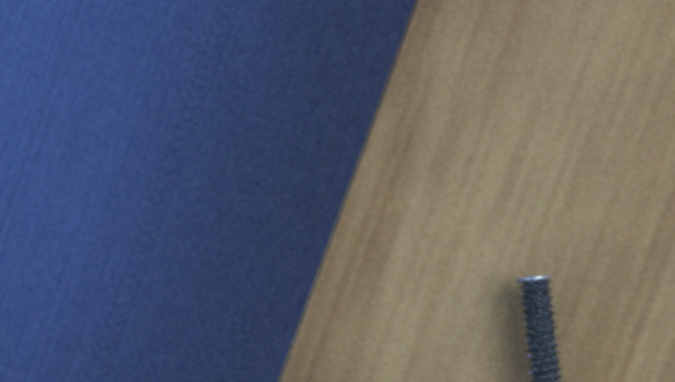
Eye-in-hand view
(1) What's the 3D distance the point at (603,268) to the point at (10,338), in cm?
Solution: roughly 37.8 cm
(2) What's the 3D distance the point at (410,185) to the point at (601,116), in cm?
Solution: roughly 5.7 cm
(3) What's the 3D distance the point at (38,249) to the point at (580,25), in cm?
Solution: roughly 35.8 cm
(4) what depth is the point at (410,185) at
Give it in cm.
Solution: roughly 30.3 cm
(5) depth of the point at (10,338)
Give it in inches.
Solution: roughly 22.0 in
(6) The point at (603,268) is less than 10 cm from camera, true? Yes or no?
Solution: no
